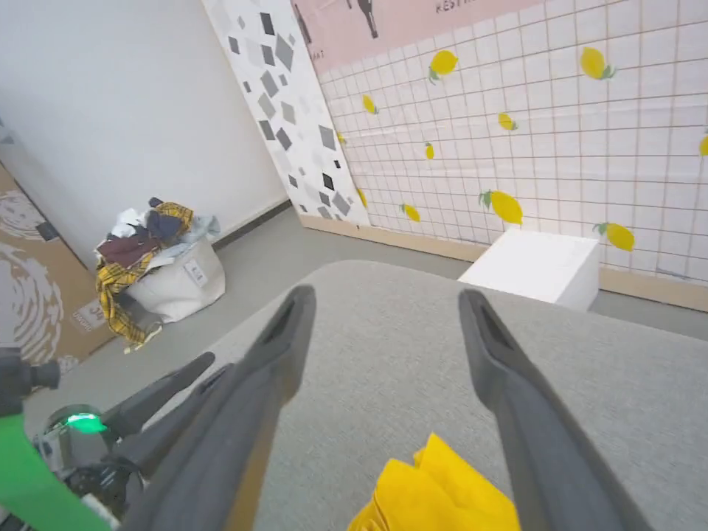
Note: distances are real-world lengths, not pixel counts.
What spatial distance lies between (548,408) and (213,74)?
2.029m

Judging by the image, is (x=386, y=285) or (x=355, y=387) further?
(x=386, y=285)

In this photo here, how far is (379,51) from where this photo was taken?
0.913 m

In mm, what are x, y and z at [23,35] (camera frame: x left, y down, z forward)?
(1229, -856, 1342)

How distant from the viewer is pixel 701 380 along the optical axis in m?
0.246

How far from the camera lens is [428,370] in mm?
337

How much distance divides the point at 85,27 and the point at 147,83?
278 mm

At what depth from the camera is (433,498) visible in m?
0.216

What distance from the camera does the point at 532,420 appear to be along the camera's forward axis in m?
0.066

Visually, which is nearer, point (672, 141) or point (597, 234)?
point (672, 141)

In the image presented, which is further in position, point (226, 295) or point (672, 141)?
point (226, 295)

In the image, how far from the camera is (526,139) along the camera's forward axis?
2.498ft

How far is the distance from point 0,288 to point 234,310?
0.789 m

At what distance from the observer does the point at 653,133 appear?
0.588m

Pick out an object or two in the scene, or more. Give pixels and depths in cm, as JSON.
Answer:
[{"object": "white box", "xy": [529, 266], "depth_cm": 76.8}]

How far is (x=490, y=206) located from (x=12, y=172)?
69.07 inches

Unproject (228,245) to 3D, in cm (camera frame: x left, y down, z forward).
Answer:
(66.5, -10.7, 198.3)

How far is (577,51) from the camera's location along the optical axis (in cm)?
60.8
